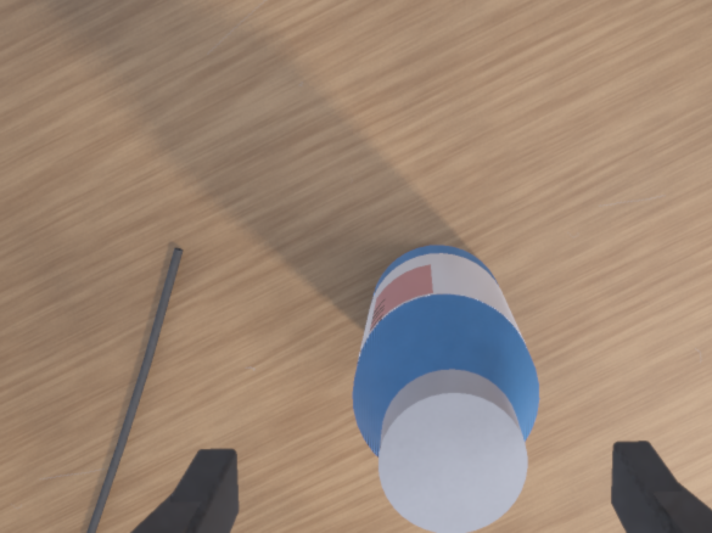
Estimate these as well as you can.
> Tool tip moves 7 centimeters along its heading. Still short of the bottle afterwards? Reply YES or NO.
NO
> Tool tip moves 20 centimeters along its heading. Still short of point (659, 428) afterwards? Reply YES or NO.
NO
> Tool tip moves 6 centimeters along its heading. Still short of point (38, 175) afterwards? Reply YES or NO.
YES
> Operator question: is point (659, 428) on the right of the gripper? Reply YES or NO.
YES
> With depth held fixed, what translation aligns the gripper with the bottle?
Roughly 0.5 centimeters right and 0.4 centimeters up.
> In the left-right direction, how far is point (38, 175) from the fingers?
For point (38, 175): 12.8 centimeters left.
